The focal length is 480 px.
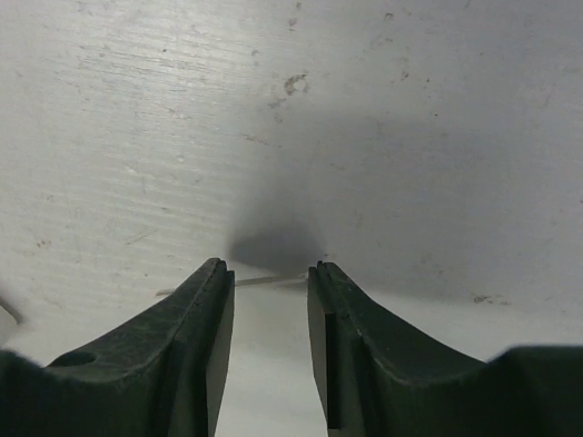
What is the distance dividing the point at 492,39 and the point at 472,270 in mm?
69

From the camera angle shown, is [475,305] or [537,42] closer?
[537,42]

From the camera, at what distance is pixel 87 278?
0.562ft

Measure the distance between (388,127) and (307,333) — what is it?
0.267ft

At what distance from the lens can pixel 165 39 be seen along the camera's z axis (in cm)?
12.1

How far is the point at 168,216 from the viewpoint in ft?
0.499

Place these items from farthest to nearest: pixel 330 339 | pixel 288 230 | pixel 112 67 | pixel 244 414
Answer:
pixel 244 414
pixel 288 230
pixel 112 67
pixel 330 339

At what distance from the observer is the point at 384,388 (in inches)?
2.34

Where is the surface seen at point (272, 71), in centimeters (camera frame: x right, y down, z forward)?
(-0.5, -3.8, 12.3)

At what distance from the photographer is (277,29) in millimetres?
117

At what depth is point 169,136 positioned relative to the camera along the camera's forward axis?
0.136 m

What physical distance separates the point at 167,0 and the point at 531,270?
12.8 centimetres

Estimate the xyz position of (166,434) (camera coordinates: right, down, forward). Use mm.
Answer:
(-17, 30, 67)

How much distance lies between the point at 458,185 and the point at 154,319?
8.8 centimetres

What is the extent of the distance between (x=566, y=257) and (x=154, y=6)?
0.439 feet

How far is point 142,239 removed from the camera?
0.158 metres

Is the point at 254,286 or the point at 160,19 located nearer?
the point at 160,19

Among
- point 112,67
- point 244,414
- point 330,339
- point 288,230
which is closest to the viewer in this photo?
point 330,339

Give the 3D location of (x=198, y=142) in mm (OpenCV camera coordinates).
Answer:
(-26, -22, 136)

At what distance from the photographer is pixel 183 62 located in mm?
124

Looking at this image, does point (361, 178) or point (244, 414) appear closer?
point (361, 178)

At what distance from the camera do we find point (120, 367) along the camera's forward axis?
2.64 inches

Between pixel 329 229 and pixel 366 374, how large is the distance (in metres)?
0.079
